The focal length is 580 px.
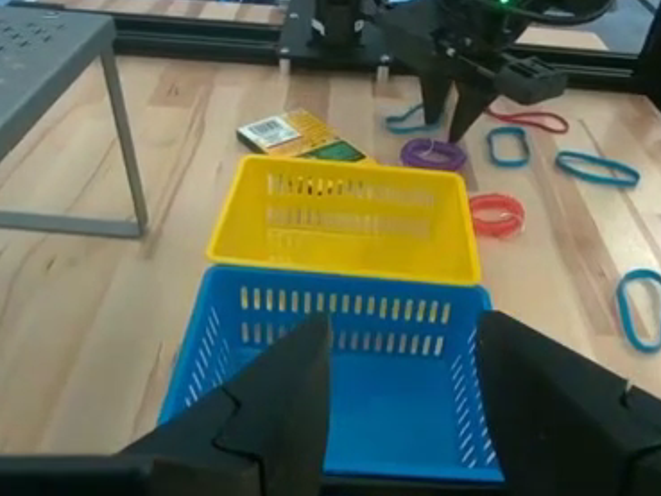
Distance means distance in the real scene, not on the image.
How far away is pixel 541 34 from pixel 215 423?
802mm

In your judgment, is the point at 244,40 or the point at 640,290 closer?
the point at 640,290

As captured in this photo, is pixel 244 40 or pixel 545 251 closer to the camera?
pixel 545 251

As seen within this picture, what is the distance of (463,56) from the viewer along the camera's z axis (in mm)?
447

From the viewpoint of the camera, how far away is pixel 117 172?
0.476m

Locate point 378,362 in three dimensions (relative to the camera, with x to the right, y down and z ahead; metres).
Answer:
(0.029, 0.067, 0.342)

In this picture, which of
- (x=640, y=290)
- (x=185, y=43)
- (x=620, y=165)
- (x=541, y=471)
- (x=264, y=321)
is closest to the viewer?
(x=541, y=471)

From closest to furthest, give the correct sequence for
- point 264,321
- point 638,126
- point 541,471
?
point 541,471, point 264,321, point 638,126

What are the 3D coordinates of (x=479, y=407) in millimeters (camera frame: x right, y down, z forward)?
(73, 78, 283)

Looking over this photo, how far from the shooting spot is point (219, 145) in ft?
1.690

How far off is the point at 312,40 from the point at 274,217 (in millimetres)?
304

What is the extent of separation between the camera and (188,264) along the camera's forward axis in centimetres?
40.1

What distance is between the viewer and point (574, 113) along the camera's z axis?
599 millimetres

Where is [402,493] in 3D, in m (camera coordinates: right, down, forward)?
(0.029, 0.099, 0.233)

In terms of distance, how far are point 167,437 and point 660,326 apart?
15.53 inches

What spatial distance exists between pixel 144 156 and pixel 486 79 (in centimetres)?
29.0

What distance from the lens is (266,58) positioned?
25.25 inches

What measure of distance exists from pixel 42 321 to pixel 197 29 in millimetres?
418

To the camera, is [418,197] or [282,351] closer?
[282,351]

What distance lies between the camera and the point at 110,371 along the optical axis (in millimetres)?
333

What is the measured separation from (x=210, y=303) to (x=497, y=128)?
37.7 centimetres

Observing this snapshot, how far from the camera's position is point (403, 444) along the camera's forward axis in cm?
30.3

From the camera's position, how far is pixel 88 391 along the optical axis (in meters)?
0.323
